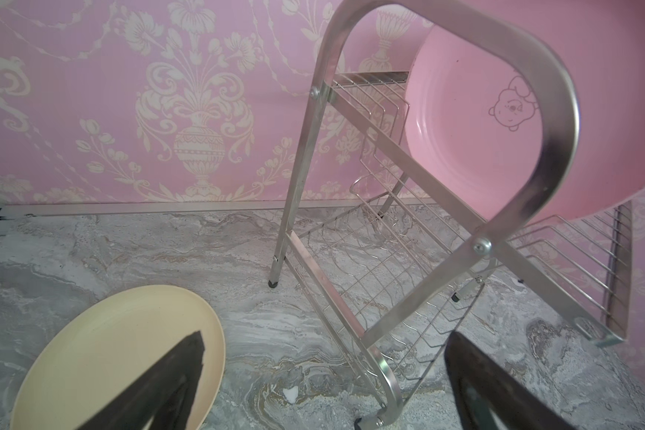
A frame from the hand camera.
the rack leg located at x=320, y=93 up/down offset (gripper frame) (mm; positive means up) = +71
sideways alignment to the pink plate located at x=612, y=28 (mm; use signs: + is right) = +221
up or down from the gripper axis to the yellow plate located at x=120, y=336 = down
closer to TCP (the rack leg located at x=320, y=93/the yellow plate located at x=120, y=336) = rack leg
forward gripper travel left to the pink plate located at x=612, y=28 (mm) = 159
